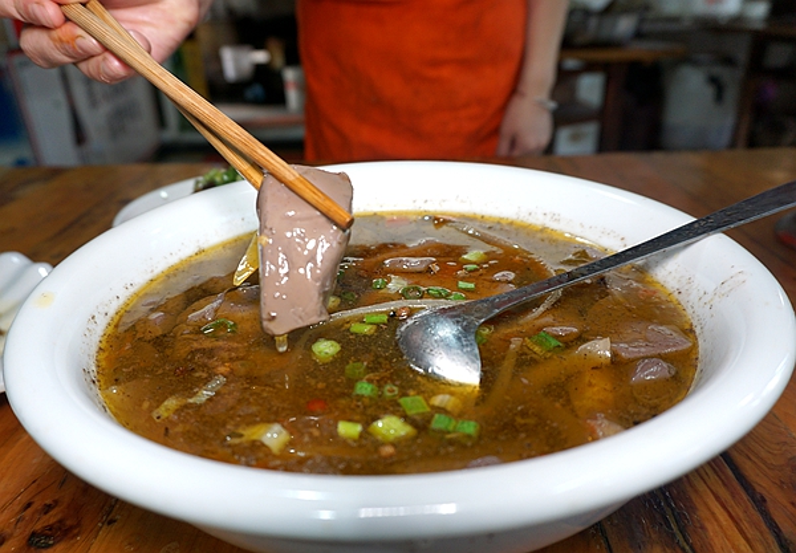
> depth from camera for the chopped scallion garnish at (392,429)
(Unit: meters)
0.307 meters
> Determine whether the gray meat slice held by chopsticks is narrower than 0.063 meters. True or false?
True
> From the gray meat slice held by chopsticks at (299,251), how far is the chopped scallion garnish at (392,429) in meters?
0.081 meters
